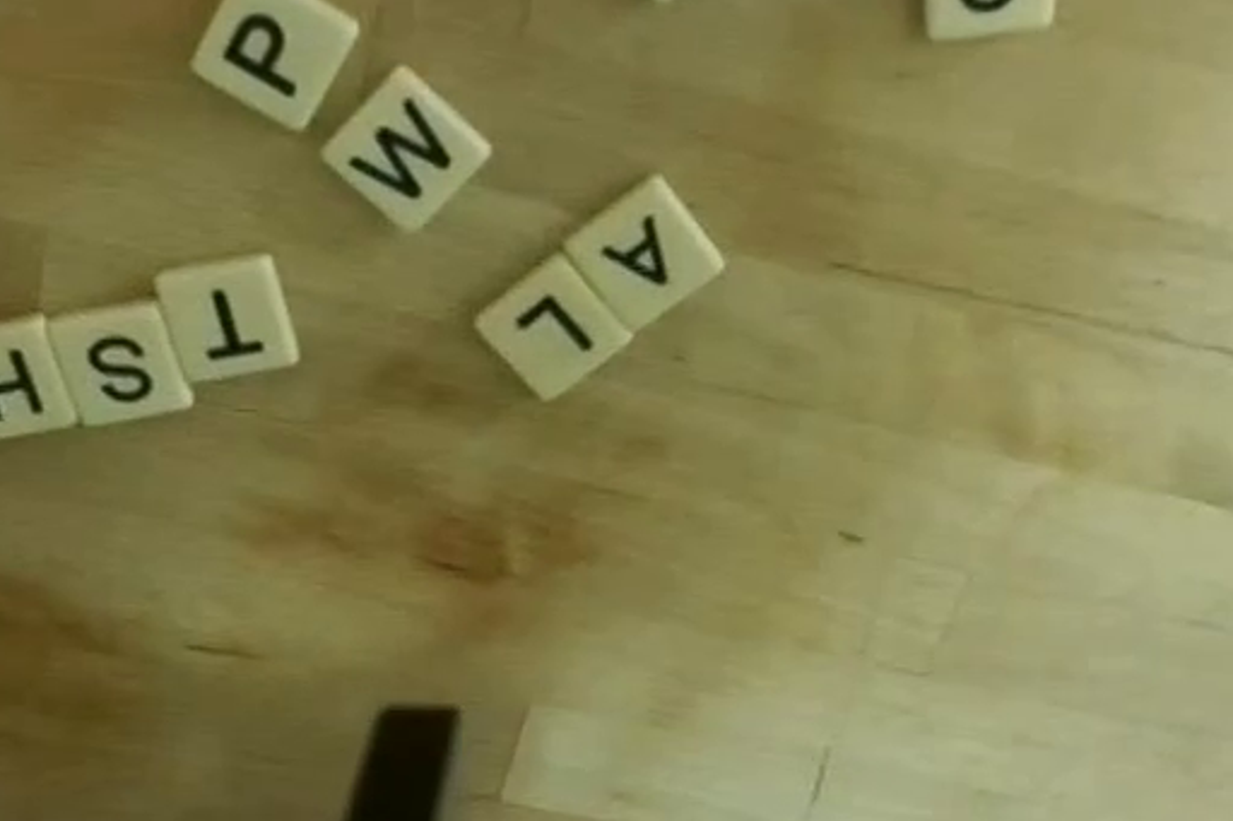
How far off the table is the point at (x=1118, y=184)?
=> It's 0.0 cm up.
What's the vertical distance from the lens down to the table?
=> It's 26.7 cm up.
